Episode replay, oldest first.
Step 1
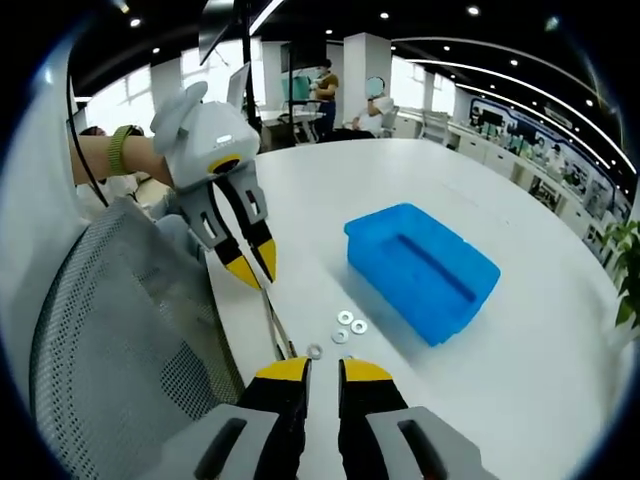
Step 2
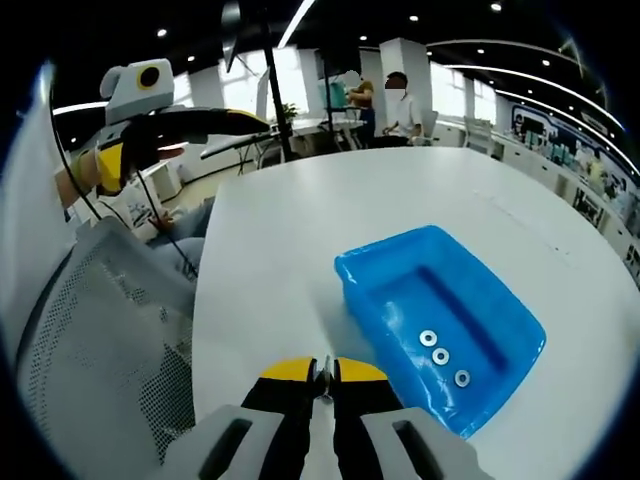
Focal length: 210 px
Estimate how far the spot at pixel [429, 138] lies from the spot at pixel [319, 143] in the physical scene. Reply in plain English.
I'd say 54.7 inches.

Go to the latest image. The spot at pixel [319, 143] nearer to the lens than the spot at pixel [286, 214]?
no

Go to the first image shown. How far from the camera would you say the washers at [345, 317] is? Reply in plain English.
The washers at [345, 317] sits about 8.3 inches away.

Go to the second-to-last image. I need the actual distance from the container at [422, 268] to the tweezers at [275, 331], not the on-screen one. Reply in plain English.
It's about 7.7 inches.

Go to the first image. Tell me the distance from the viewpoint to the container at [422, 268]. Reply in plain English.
Maybe 10.0 inches.

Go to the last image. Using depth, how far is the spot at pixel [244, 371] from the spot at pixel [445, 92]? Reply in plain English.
Roughly 222.0 inches.

